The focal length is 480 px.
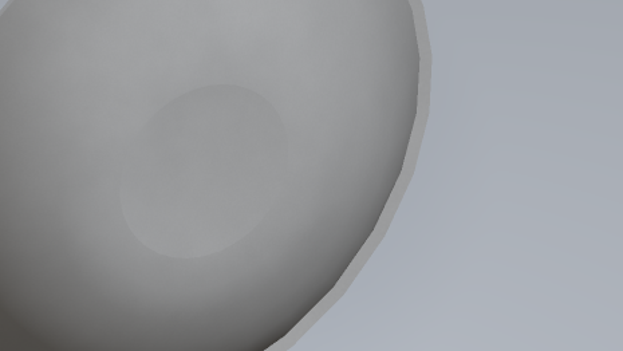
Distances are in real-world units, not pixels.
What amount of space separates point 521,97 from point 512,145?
0.02 meters

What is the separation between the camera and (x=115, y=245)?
18.7 centimetres

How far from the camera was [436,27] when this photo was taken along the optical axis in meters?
0.19

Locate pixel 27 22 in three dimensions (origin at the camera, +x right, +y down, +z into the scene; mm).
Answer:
(-120, -65, 198)

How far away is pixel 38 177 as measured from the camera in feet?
0.64

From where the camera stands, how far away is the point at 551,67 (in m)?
0.17

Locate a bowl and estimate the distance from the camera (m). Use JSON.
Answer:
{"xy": [165, 173], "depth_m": 0.196}

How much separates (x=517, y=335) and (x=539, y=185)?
4.7 centimetres

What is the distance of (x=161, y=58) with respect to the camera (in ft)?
0.70

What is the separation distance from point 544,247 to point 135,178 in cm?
15.5

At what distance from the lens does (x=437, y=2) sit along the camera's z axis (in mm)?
194

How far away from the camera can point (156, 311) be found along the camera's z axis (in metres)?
0.16

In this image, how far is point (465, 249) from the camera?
15.4 cm

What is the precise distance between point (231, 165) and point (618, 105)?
0.436 feet

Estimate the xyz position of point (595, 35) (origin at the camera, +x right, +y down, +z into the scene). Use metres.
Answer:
(0.095, -0.047, 0.170)
